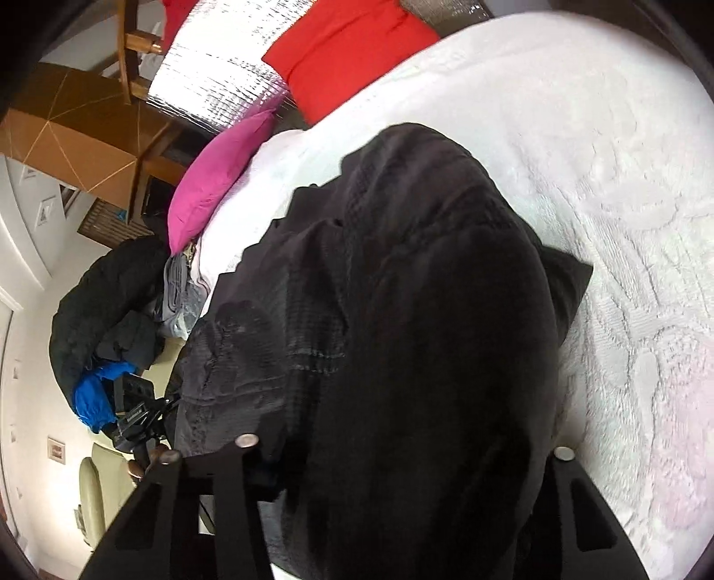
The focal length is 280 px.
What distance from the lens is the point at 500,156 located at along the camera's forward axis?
0.509ft

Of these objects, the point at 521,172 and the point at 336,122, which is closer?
the point at 521,172

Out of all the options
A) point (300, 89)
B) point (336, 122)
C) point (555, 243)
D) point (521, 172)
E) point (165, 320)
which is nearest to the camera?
point (555, 243)

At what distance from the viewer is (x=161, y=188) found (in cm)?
76.9

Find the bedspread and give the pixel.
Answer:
(602, 178)

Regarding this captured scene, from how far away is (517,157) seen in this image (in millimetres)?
147

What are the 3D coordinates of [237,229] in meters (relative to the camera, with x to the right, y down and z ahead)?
(-0.292, -0.197, 0.579)

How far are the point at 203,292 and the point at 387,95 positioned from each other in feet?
2.469

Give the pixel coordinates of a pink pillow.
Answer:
(214,183)

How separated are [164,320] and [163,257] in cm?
21.2

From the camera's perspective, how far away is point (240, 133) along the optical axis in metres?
0.566

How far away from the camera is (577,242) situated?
114 millimetres

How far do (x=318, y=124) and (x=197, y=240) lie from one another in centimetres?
49.8

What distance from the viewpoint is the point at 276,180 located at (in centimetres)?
50.9

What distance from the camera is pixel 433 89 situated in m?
0.234

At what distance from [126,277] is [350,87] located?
853 mm

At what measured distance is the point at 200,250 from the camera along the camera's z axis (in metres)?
0.703

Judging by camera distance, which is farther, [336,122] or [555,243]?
[336,122]

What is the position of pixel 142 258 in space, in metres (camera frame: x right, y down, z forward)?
(-0.725, -0.181, 0.680)
